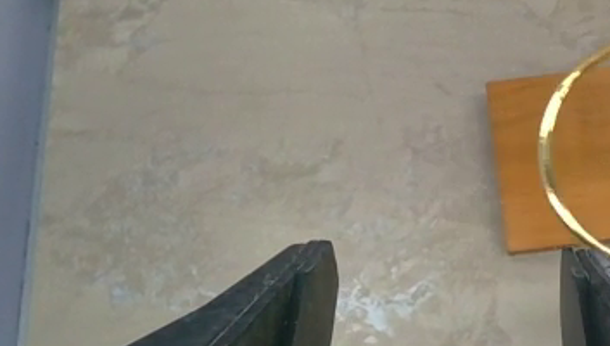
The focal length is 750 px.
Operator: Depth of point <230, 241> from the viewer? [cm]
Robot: The depth is 53.4 centimetres.
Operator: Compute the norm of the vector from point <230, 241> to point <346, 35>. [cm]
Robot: Approximately 17.3 centimetres.
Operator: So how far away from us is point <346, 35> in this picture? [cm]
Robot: The depth is 57.0 centimetres.
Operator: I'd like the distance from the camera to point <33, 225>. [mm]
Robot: Point <33, 225> sits about 562 millimetres away.
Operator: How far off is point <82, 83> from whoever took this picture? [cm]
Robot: Somewhere near 58.9 centimetres.
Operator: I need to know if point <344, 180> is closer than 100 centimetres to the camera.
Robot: yes
